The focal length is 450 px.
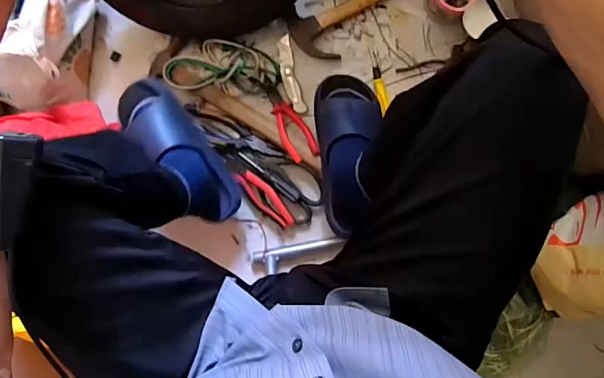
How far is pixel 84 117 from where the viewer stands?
723 mm

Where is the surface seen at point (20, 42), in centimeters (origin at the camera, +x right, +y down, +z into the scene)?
(-45.7, -24.5, 59.6)

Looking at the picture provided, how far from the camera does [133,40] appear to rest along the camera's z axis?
2.599ft

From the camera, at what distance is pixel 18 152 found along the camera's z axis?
207 millimetres

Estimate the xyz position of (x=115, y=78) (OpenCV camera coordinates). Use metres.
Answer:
(-0.364, -0.220, 0.807)

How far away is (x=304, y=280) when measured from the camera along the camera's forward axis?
1.550 ft

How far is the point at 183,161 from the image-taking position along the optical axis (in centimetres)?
64.5

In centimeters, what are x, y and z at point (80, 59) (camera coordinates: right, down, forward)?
(-42.3, -25.4, 76.1)

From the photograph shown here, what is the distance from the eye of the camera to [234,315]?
0.393 metres

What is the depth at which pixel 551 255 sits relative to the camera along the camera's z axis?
64.2 centimetres

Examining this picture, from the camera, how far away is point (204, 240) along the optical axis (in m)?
0.824

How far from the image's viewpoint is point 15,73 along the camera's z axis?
0.662 metres
